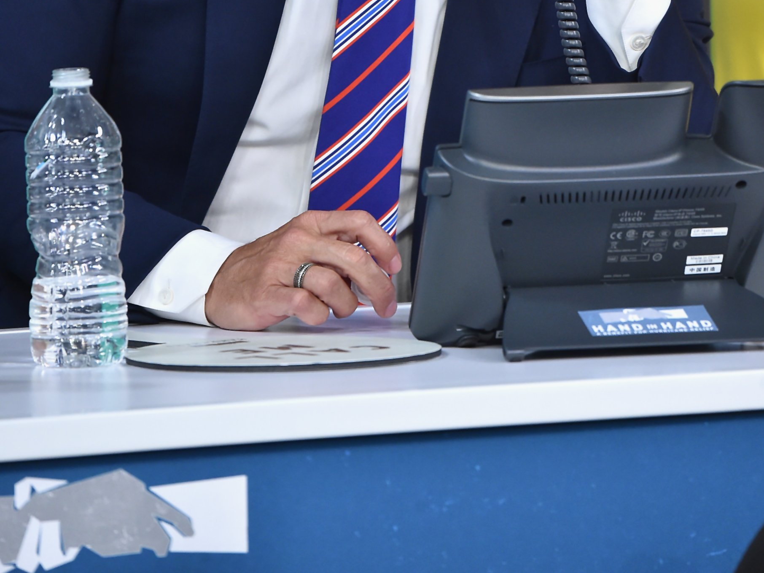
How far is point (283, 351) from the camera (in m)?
5.115
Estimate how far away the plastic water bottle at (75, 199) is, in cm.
525.0
